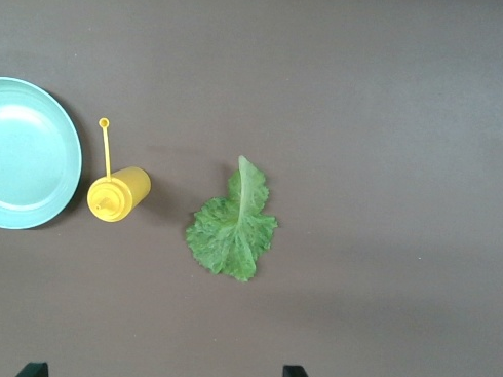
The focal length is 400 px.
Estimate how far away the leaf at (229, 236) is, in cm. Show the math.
Actual span ≈ 14.0 cm
Opposite edges: (206, 267), (267, 189)
Span in pixels = √((267 − 206)² + (267 − 189)²) = 99 px
Depth = focal length × actual span / span in pixels = 400 × 14.0 / 99 = 56.6 cm
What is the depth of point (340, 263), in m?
0.564
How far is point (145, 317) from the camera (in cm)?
59.7
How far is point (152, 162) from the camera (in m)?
0.544
